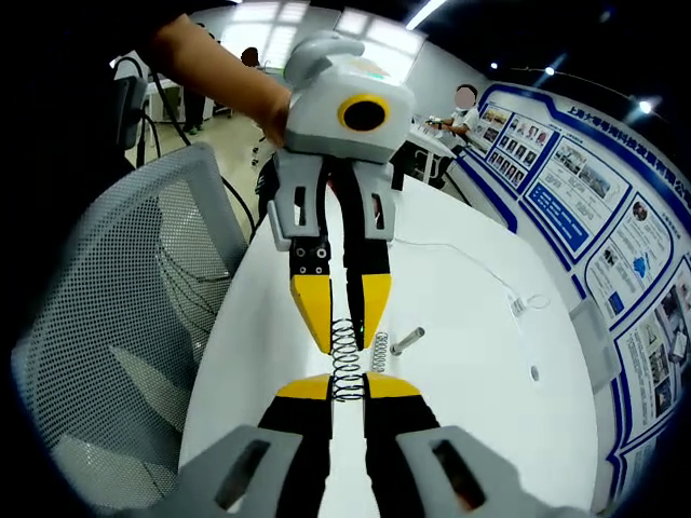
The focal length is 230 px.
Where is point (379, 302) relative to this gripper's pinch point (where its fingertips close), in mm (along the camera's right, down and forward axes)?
(14, -41, 9)

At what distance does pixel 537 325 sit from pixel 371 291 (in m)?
0.619

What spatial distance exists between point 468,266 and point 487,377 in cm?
27.6

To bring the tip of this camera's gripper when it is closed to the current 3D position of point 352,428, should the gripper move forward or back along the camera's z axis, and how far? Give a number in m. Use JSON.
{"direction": "forward", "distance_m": 0.070}

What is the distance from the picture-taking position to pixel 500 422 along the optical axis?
0.788ft

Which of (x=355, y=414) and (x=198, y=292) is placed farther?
(x=198, y=292)

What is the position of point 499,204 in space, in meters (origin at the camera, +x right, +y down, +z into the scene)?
(2.079, -0.872, 2.578)

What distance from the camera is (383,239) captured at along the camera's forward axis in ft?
0.467

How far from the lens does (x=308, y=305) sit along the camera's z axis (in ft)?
0.400

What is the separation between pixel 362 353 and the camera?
26.2 centimetres

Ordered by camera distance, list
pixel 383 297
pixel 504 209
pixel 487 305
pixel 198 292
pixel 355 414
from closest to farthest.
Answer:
pixel 383 297 < pixel 355 414 < pixel 198 292 < pixel 487 305 < pixel 504 209

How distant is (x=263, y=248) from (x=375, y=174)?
0.731 ft

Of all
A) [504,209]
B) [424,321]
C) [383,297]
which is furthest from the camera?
[504,209]

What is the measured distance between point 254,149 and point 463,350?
2.545m

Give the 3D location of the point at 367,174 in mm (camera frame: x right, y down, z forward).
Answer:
(12, -63, 146)

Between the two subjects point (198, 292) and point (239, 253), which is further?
point (239, 253)

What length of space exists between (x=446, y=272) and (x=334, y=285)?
0.252 m

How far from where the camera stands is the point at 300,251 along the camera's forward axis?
12.6cm

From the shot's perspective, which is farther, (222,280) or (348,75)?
(222,280)

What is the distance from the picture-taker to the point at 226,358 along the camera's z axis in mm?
199

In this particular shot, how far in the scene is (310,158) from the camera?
0.135m

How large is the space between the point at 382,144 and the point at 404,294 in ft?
0.869

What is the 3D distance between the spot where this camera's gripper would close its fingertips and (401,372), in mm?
164

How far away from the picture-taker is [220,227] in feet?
0.869

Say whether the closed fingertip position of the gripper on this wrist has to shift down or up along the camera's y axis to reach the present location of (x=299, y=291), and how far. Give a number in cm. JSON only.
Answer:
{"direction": "up", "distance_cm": 4.8}

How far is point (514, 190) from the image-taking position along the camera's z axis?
2288 mm

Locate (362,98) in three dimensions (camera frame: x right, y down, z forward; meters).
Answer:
(0.006, -0.085, 0.091)
